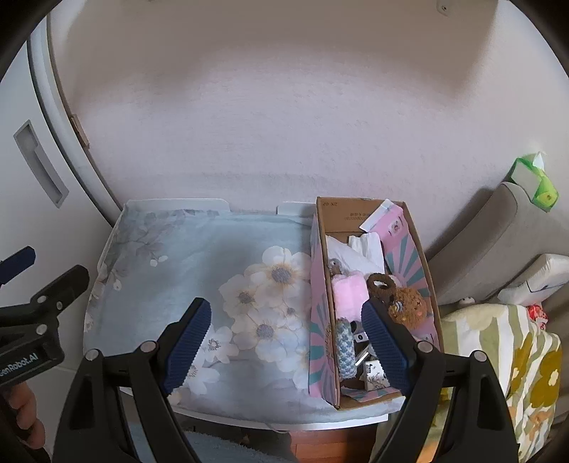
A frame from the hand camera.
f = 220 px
Q: Tell which is farther away: the spot at pixel (182, 363) or the spot at pixel (331, 212). Answer in a sentence.
A: When the spot at pixel (182, 363) and the spot at pixel (331, 212) are compared by camera distance, the farther is the spot at pixel (331, 212).
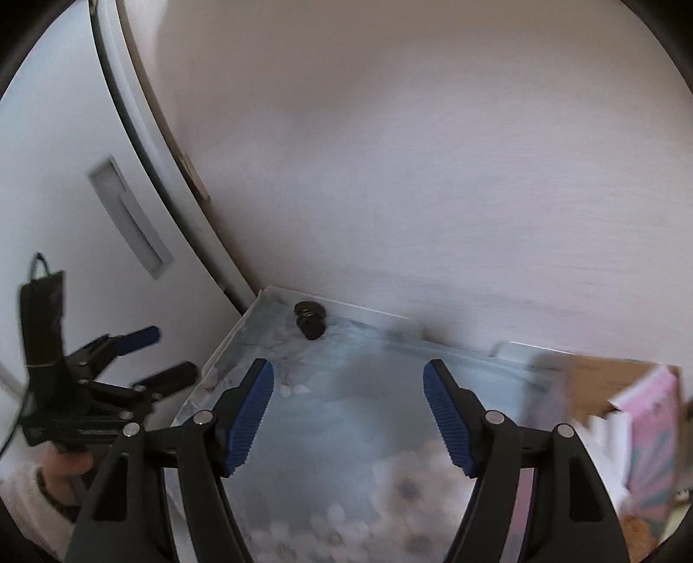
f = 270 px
Q: Tell which is farther away: the spot at pixel (267, 266) or the spot at pixel (360, 244). Answer in a sentence.
A: When the spot at pixel (267, 266) and the spot at pixel (360, 244) are compared by camera distance, the farther is the spot at pixel (267, 266).
